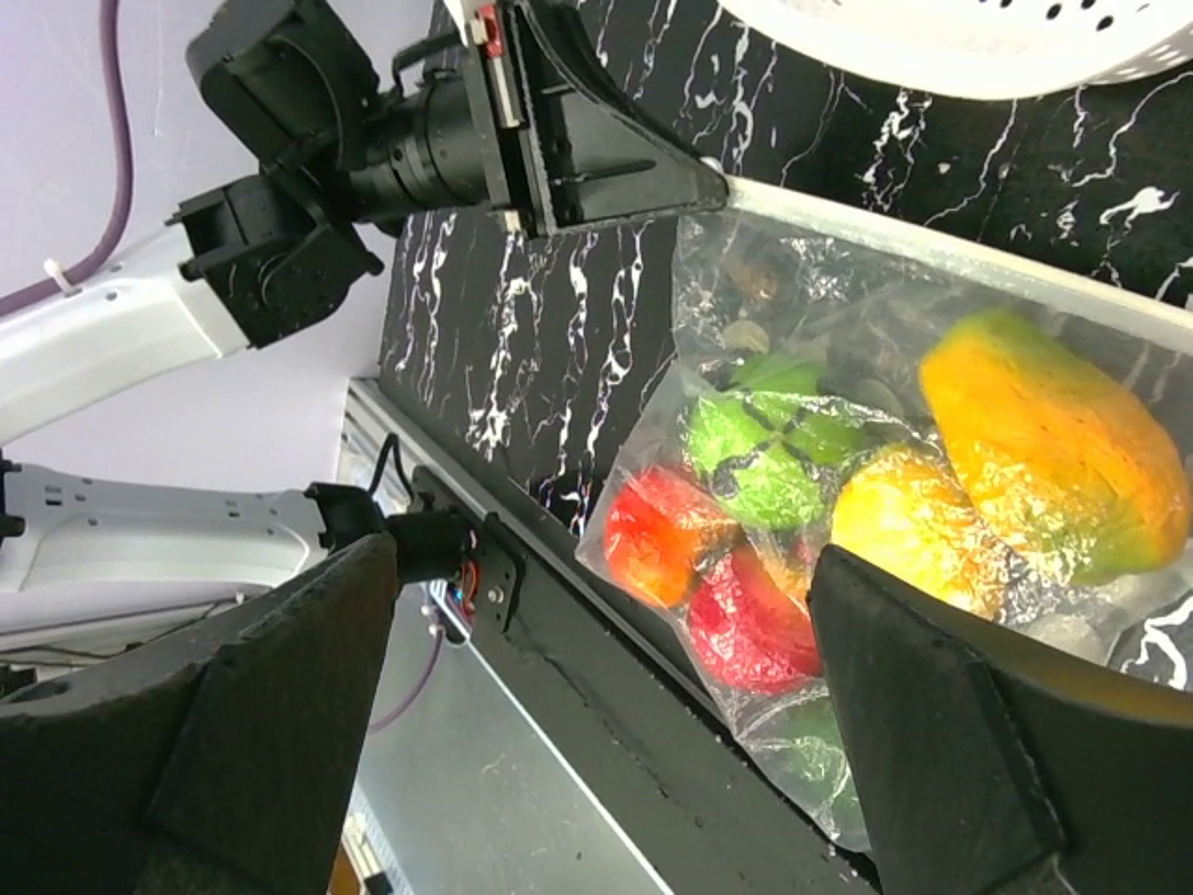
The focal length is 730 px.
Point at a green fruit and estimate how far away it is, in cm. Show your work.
Pixel: (768, 446)
Endpoints: (714, 495), (836, 399)
Apparent size = sqrt((836 - 714)**2 + (495 - 399)**2) = 155 px
Physical size ~ 6.8 cm
Depth = focal length * physical size / apparent size = 730 * 6.8 / 155 = 32.0 cm
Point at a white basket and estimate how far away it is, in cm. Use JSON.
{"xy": [1132, 45], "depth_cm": 20.0}
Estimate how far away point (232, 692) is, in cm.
8.4
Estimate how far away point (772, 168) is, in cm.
39.9
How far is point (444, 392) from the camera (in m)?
0.697
